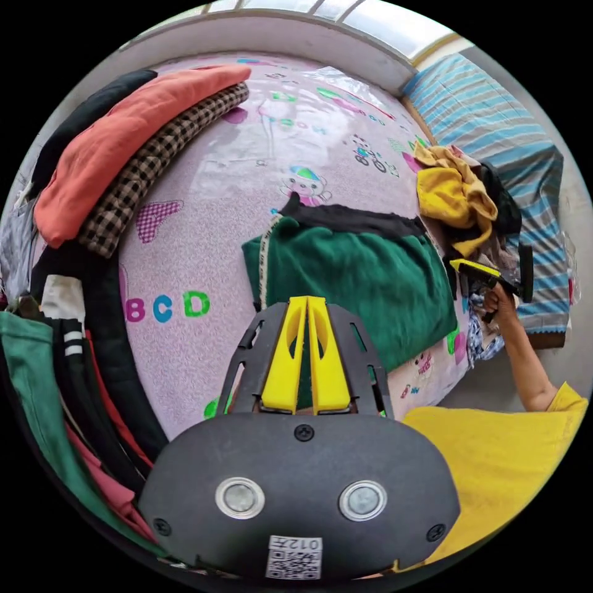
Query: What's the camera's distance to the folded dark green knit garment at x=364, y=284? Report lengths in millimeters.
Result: The folded dark green knit garment at x=364, y=284 lies at roughly 318 mm from the camera.
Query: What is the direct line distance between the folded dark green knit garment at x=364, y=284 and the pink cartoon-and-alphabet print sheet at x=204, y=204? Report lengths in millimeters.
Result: Straight-line distance, the folded dark green knit garment at x=364, y=284 to the pink cartoon-and-alphabet print sheet at x=204, y=204: 342 mm.
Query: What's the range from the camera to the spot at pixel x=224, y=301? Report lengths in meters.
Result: The spot at pixel x=224, y=301 has a depth from the camera of 0.273 m.
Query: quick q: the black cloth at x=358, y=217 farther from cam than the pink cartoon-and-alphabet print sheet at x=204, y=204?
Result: Yes.
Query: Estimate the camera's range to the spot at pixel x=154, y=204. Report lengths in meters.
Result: Relative to the camera, the spot at pixel x=154, y=204 sits at a depth of 0.240 m.
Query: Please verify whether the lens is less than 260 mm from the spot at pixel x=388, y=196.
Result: No.
